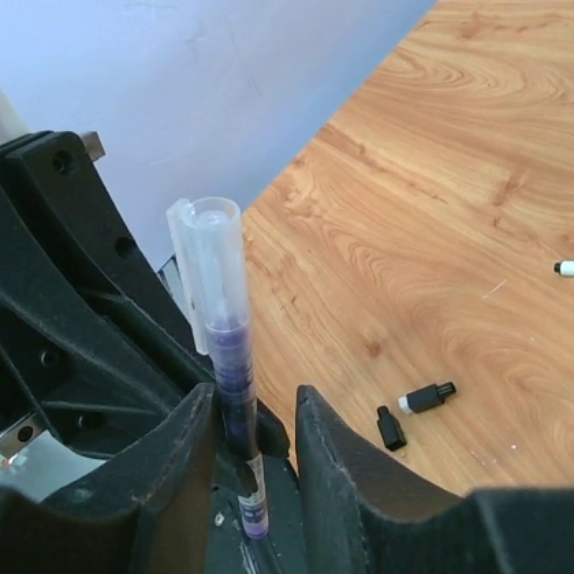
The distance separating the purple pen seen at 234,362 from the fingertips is 19mm.
